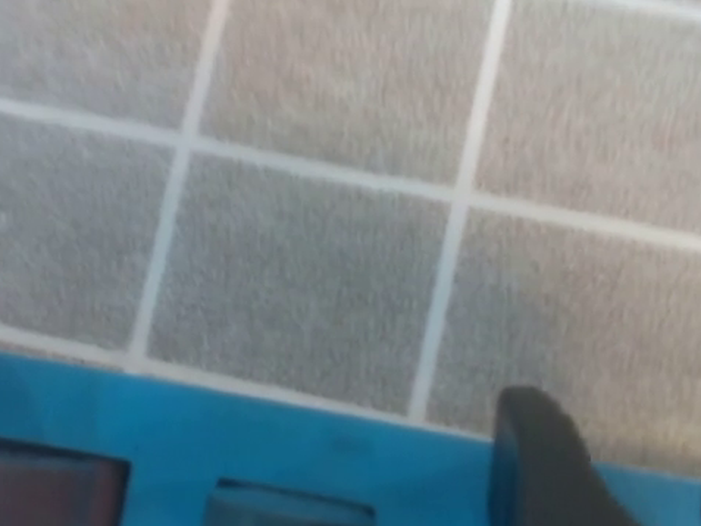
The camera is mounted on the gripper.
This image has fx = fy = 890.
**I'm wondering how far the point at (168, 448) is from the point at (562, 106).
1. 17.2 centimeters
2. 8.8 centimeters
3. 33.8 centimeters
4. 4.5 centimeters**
2

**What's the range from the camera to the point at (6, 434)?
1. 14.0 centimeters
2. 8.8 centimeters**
1

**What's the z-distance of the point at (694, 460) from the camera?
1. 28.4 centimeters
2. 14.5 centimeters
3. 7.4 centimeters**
2

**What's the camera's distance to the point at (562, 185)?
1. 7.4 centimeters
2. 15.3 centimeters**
2

